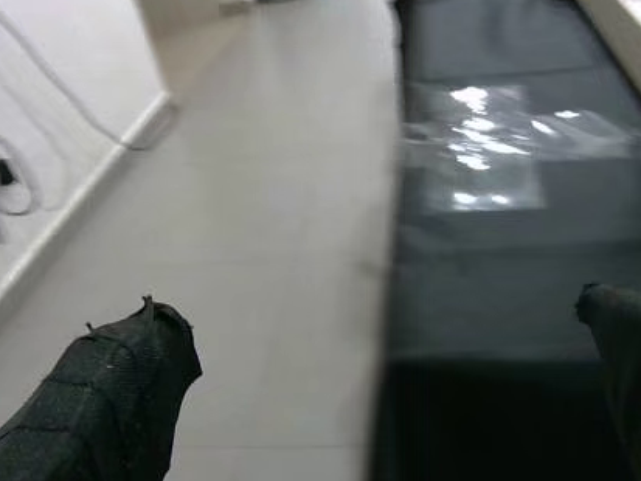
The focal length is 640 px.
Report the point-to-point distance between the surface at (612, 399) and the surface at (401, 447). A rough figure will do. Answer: 13 cm.
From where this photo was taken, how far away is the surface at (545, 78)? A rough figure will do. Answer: 41 cm.
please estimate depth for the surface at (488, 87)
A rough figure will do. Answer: 41 cm.
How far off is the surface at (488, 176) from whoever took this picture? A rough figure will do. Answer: 32 cm.
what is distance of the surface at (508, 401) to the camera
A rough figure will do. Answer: 20 cm.
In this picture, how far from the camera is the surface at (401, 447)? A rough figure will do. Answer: 22 cm.
